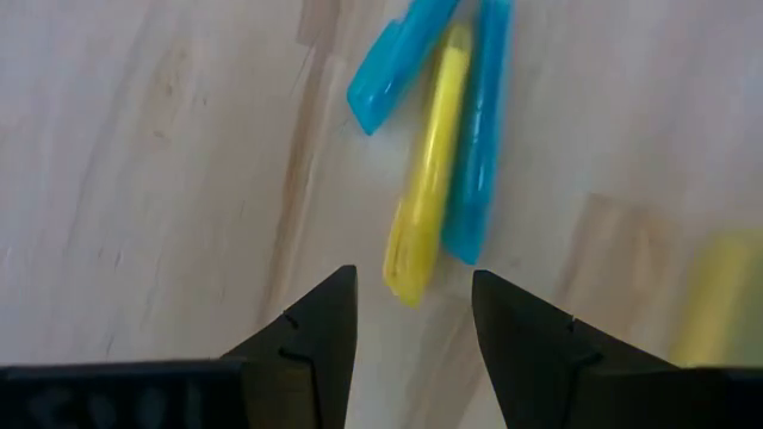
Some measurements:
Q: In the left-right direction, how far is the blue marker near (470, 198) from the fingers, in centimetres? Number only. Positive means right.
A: 1.8
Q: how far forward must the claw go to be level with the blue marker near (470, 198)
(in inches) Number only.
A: 1.0
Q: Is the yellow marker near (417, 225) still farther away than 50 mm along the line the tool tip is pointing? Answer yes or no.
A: no
